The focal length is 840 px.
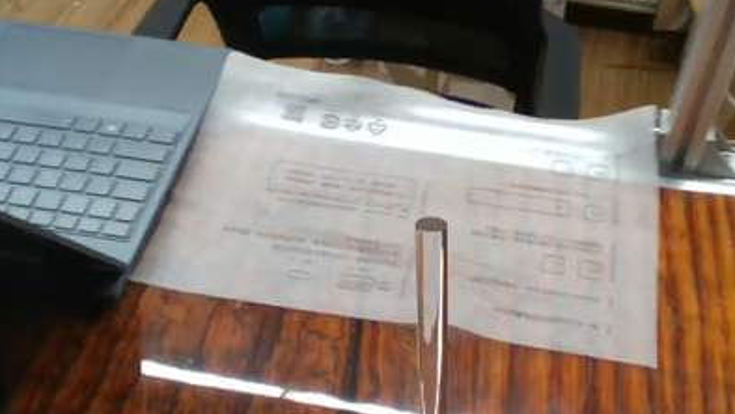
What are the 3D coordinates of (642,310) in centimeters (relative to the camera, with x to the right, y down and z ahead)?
(18.0, 6.8, 53.7)

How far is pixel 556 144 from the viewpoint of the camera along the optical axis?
645 mm

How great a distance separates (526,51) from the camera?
1210 millimetres

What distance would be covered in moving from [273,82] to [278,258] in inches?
7.11

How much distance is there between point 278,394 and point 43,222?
20.4 cm

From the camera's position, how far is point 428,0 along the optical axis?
1.23 metres

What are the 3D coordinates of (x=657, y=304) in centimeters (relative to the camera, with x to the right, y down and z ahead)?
(19.1, 6.4, 54.0)

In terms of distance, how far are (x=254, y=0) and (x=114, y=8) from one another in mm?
1054

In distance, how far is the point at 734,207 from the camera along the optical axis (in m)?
0.59

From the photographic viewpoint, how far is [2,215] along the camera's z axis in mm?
421

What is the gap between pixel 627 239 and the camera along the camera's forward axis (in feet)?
1.90

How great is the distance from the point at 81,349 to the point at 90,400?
0.123ft

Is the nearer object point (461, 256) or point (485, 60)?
point (461, 256)

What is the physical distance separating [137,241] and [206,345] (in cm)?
8.9

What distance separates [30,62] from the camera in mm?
697

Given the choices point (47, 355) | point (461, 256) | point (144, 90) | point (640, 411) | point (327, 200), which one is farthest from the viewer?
point (144, 90)

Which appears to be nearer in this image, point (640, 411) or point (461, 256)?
point (640, 411)

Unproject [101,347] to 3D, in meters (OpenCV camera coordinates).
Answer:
(-0.163, 0.087, 0.537)

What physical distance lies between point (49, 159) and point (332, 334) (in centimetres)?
24.6

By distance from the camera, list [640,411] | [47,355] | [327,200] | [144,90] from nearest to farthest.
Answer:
1. [640,411]
2. [47,355]
3. [327,200]
4. [144,90]

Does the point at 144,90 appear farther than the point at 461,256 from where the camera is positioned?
Yes

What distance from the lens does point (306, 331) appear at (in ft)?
1.77

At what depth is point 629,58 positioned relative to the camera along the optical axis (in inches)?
78.67
